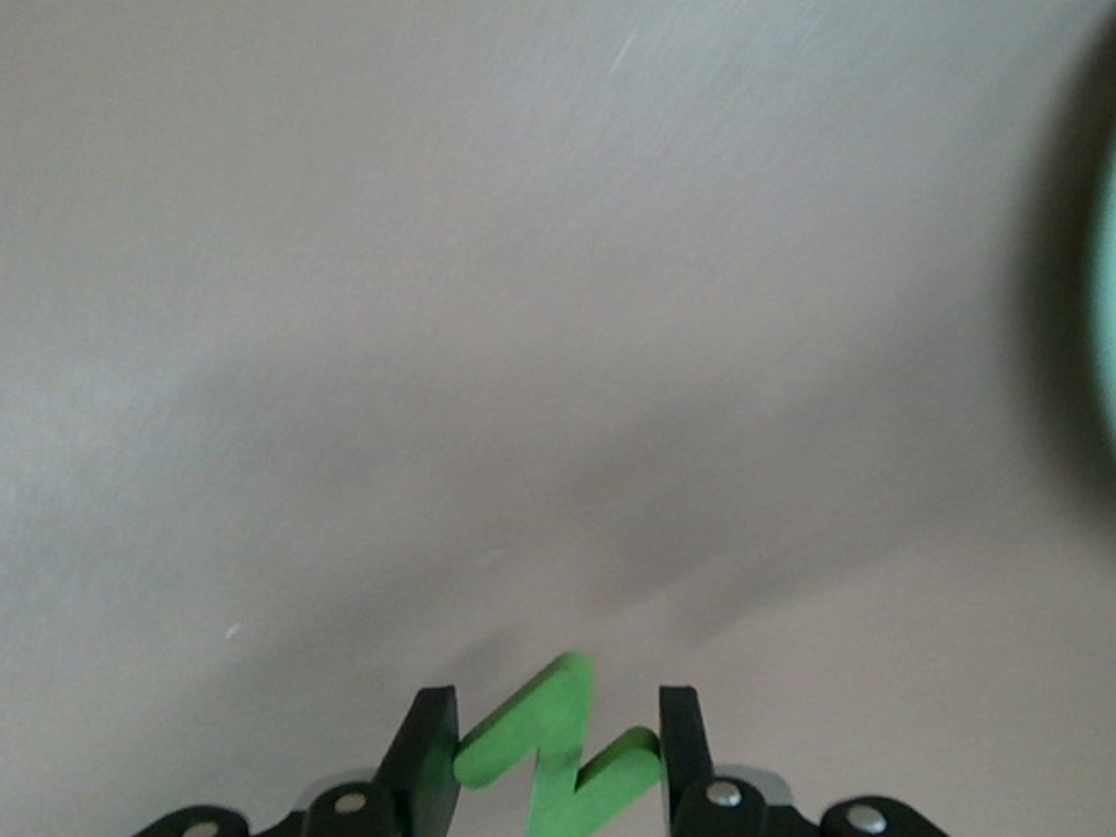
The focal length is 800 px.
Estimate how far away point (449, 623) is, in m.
0.20
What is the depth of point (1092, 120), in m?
0.19
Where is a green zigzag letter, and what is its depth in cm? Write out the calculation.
Location: (559, 751)
Endpoints: (506, 700), (609, 819)
Span in the image = sqrt((609 - 506)**2 + (819 - 700)**2) = 157 px
Real span ~ 3.0 cm
Distance from the camera = focal length * real span / span in the image = 800 * 3.0 / 157 = 15.3 cm
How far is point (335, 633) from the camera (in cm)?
20.4
